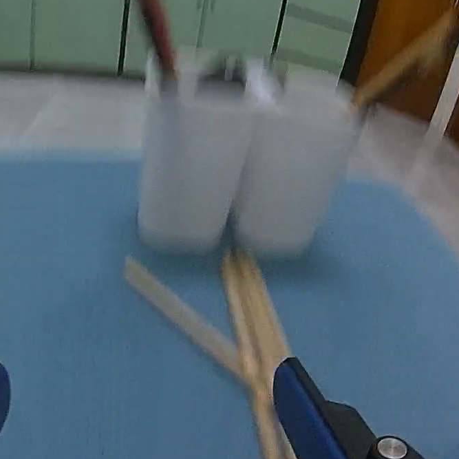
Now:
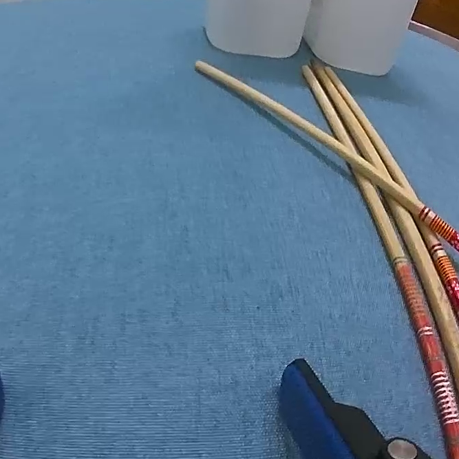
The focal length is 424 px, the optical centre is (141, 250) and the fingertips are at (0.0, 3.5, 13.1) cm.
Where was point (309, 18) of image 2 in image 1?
[231, 210]
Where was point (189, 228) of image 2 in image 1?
[104, 438]
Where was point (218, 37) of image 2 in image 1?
[147, 232]
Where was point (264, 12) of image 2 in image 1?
[189, 212]
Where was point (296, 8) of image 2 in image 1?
[219, 207]
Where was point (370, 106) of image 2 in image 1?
[283, 291]
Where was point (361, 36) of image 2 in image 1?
[281, 221]
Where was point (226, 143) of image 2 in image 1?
[144, 353]
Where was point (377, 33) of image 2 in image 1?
[296, 219]
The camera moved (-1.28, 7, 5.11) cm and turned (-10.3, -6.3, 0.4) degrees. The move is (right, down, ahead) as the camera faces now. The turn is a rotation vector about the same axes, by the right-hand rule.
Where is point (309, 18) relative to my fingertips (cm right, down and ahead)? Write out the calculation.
Match in image 1: (231, 210)
Lens distortion: too large to triangulate
Estimated depth ≈ 24.2 cm
Right of the camera ≈ 11.5 cm
Down from the camera ≈ -16.0 cm
From the fingertips = (right, down, depth) - fingertips = (11.5, -16.0, 24.2) - (0.0, 3.5, 13.1) = (11.5, -19.5, 11.1) cm
Would the fingertips close on that exact spot? no
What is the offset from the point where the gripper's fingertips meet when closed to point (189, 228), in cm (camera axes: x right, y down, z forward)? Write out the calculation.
Match in image 1: (104, 438)
Lens distortion: too large to triangulate
Estimated depth ≈ 15.9 cm
Right of the camera = (x - centre x) · depth / focal length = (189 - 141) · 15.9 / 424 = 1.8 cm
Down from the camera = (y - centre y) · depth / focal length = (228 - 250) · 15.9 / 424 = -0.8 cm
From the fingertips = (right, down, depth) - fingertips = (1.8, -0.8, 15.9) - (0.0, 3.5, 13.1) = (1.8, -4.3, 2.8) cm
Would the fingertips close on that exact spot? no
